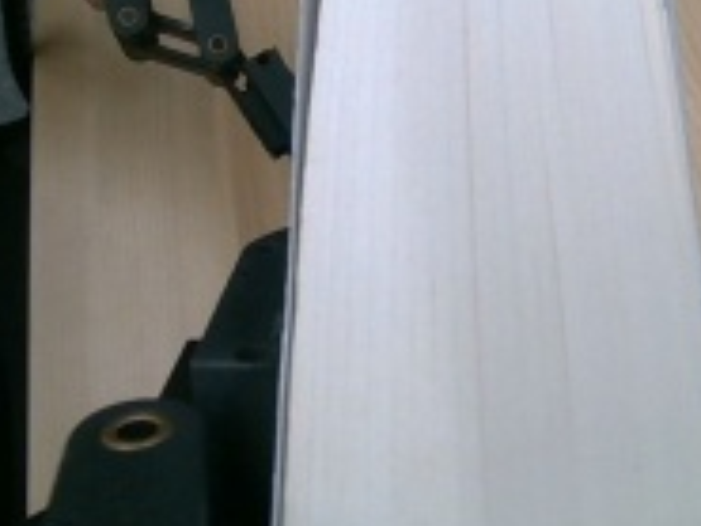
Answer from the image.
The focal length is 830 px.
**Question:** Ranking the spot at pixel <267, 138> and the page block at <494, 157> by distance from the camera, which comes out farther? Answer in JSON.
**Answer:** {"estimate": "spot at pixel <267, 138>"}

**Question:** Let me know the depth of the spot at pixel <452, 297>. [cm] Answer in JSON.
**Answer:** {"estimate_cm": 7.4}

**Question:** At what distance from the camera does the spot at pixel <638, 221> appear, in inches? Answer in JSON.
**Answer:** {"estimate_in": 3.0}

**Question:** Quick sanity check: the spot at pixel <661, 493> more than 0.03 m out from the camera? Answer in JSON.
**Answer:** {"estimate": true}

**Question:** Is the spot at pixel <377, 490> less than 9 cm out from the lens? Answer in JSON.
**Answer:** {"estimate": true}

